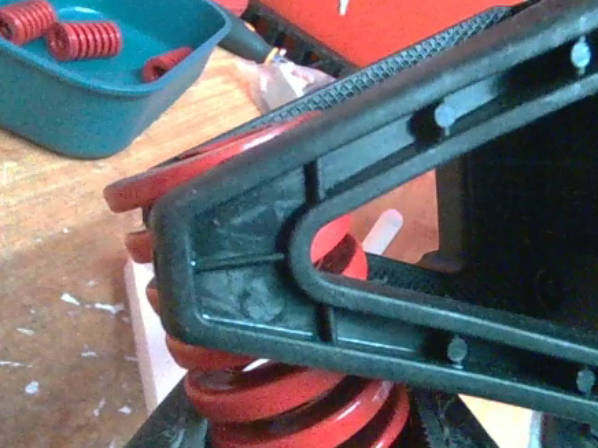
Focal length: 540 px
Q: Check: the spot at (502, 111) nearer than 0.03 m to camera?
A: no
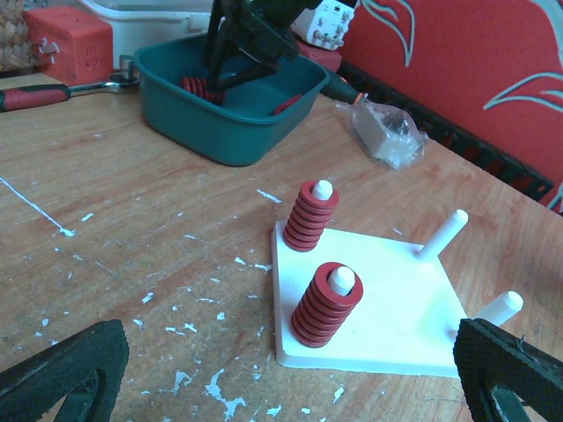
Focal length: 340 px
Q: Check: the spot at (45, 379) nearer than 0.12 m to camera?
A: yes
